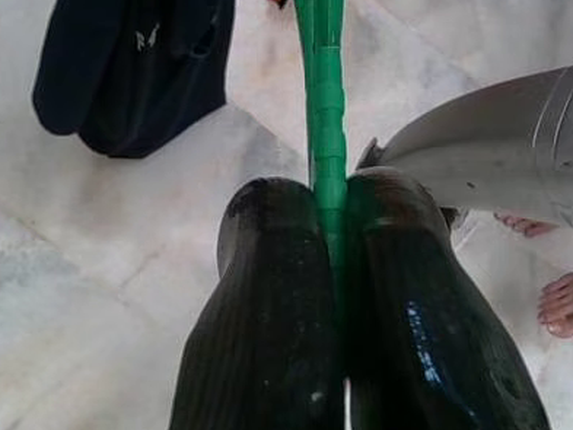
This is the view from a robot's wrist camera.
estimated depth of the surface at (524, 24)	42.4 in
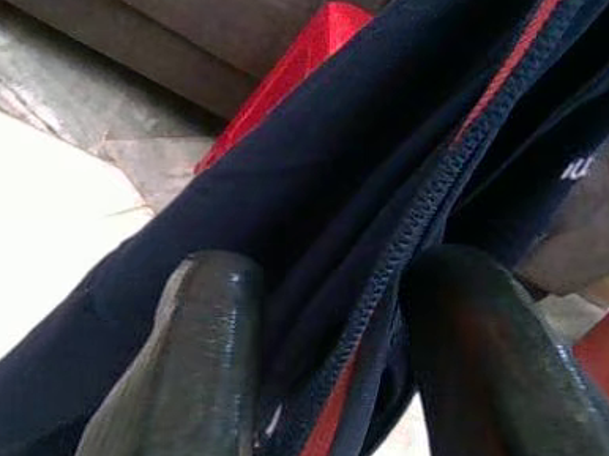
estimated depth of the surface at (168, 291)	3.2 in
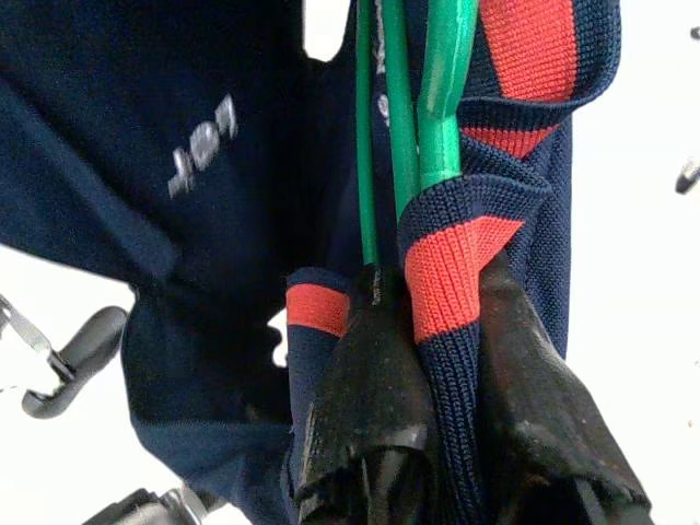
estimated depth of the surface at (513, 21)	2.8 in
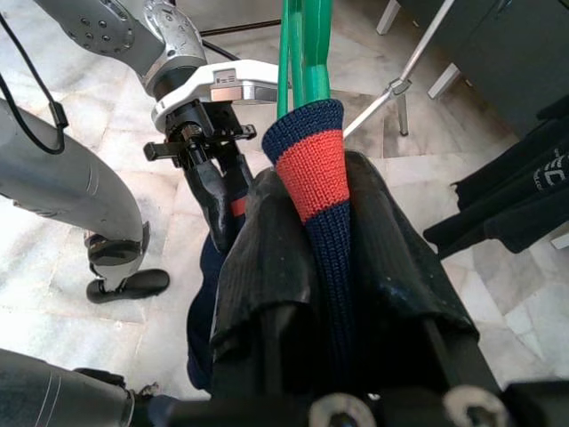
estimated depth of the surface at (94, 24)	10.1 in
